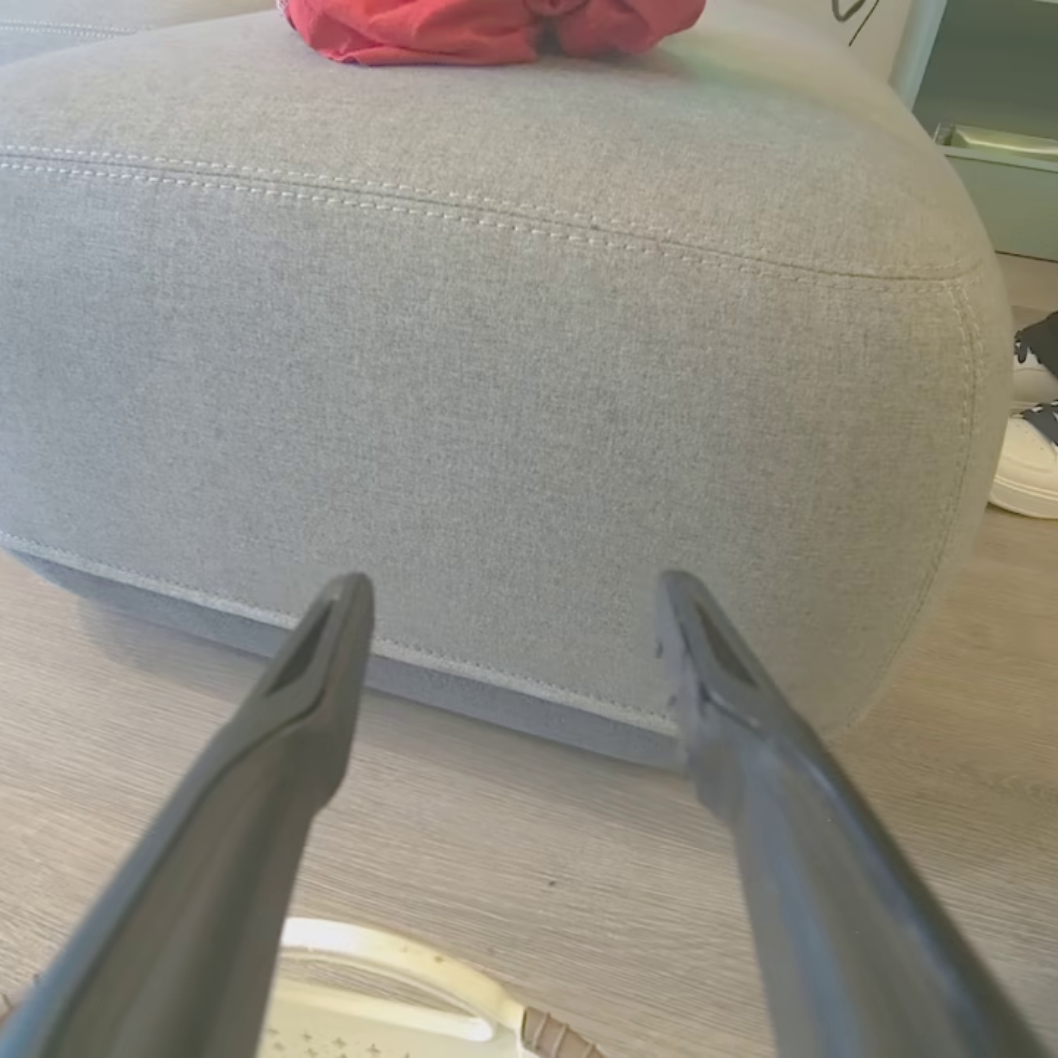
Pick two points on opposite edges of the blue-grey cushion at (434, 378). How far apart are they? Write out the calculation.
Actual span ~ 31.3 cm
Opposite edges: (430, 67), (439, 702)
Apparent span = sqrt((439 - 430)**2 + (702 - 67)**2) = 635 px
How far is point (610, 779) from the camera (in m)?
0.46
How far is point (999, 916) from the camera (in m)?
0.41
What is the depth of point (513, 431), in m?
0.28
